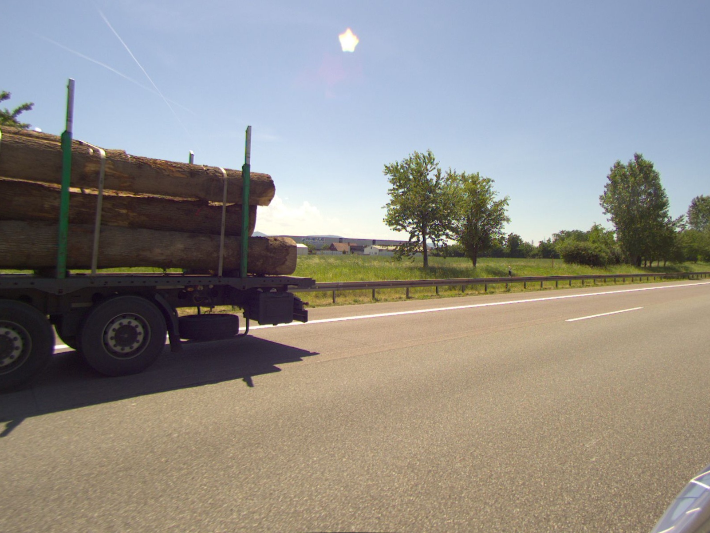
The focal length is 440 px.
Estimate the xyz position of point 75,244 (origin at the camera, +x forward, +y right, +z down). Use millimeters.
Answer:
(5397, -3442, -257)

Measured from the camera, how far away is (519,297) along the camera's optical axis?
59.7ft

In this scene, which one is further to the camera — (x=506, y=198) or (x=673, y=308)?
(x=506, y=198)

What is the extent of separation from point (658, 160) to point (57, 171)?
2375 inches

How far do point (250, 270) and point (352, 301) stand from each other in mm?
9043

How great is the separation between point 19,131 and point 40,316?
261 centimetres

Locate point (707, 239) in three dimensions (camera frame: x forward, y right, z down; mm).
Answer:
(75921, 60388, -4448)

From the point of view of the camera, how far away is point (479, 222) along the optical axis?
1279 inches

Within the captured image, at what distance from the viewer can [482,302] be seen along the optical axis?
16.5 m

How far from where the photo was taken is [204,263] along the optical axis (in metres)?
6.65

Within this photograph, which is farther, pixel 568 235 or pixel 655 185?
pixel 655 185

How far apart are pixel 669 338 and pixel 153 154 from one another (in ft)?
33.4

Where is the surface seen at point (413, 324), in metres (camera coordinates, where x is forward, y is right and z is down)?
(10.22, 1.35, 1.30)

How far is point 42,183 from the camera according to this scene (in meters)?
5.42

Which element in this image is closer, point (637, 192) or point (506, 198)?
point (506, 198)

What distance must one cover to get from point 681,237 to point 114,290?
7232 centimetres

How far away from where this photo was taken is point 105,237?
5622 millimetres

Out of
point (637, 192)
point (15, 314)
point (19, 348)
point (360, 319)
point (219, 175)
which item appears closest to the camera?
point (19, 348)

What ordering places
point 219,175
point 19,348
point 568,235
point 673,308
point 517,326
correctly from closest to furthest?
1. point 19,348
2. point 219,175
3. point 517,326
4. point 673,308
5. point 568,235

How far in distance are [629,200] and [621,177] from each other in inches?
135

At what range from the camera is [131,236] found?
5.81m

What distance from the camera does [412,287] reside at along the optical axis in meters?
21.6

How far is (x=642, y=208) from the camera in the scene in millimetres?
53592
